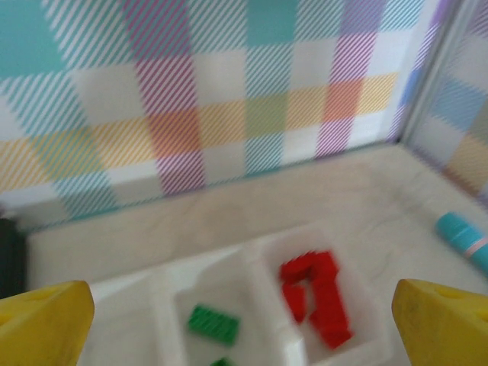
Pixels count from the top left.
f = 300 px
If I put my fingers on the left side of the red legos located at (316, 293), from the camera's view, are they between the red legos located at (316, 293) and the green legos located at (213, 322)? yes
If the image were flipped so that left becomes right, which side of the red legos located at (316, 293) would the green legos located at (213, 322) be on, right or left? right
